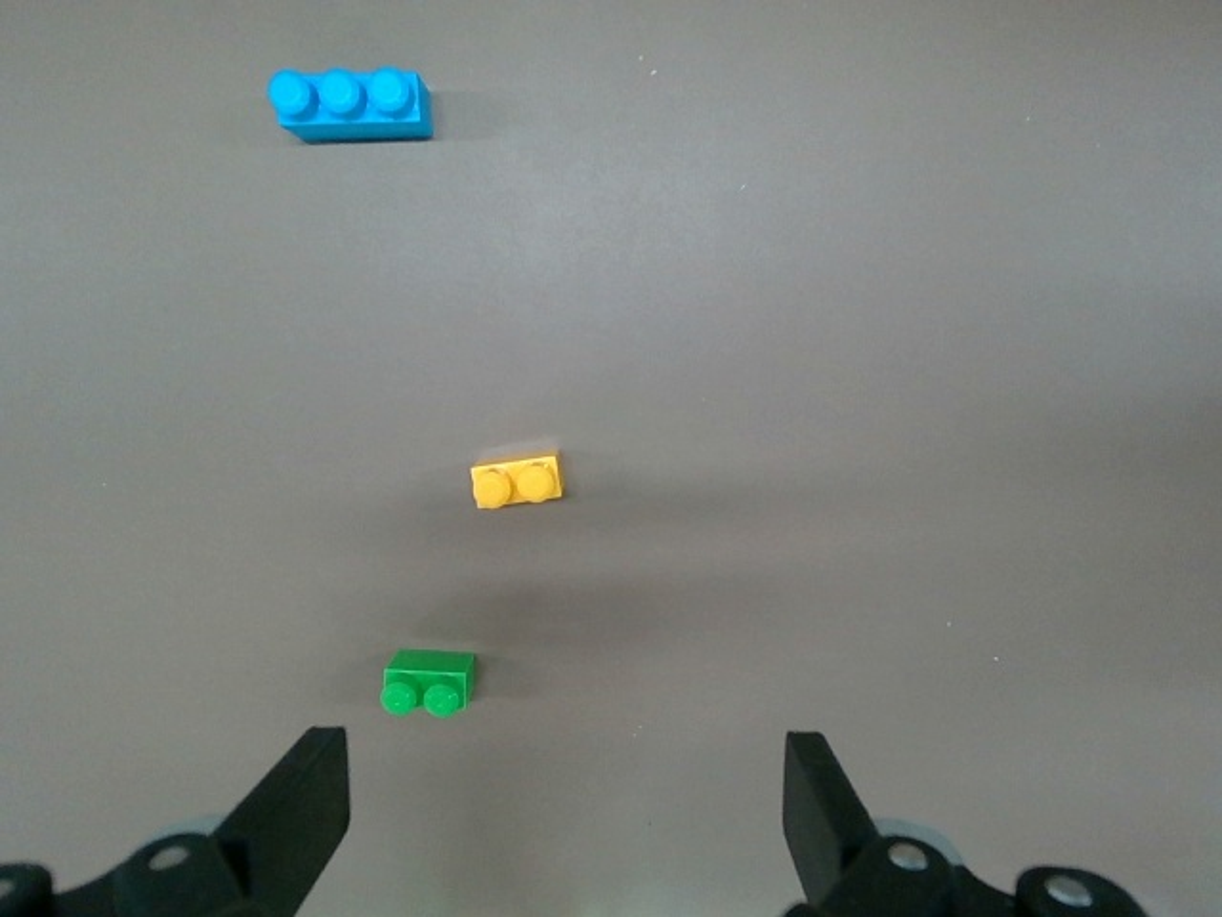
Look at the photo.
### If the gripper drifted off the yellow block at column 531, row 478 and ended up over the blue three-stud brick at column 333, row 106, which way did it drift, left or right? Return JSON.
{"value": "left"}

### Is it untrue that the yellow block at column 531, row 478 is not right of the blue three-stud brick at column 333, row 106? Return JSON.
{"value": "yes"}

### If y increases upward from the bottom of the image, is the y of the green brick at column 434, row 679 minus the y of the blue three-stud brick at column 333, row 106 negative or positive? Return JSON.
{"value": "negative"}

